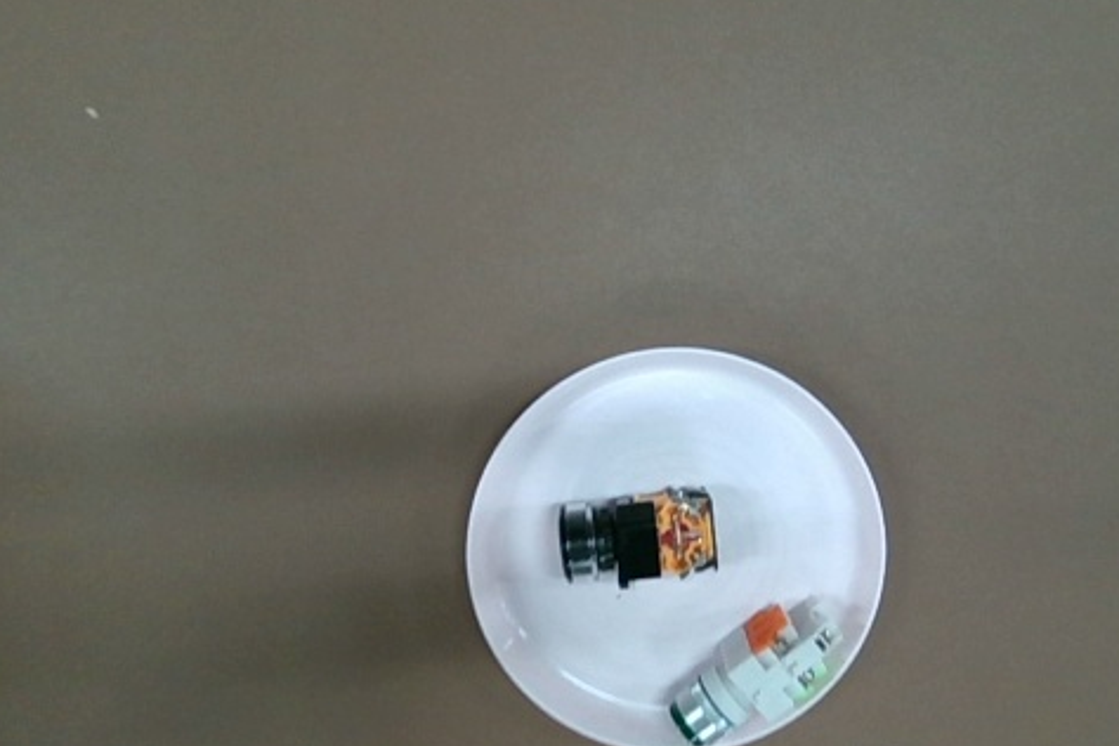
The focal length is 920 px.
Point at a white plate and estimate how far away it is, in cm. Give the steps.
Location: (600, 655)
Edge pixels: (468, 552), (886, 552)
Span in pixels = 886 − 468 = 418 px
Physical span ≈ 18.5 cm
Depth = focal length × physical span / span in pixels = 920 × 18.5 / 418 = 40.7 cm
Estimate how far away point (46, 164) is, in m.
0.39
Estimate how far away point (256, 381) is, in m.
0.41
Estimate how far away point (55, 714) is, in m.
0.43
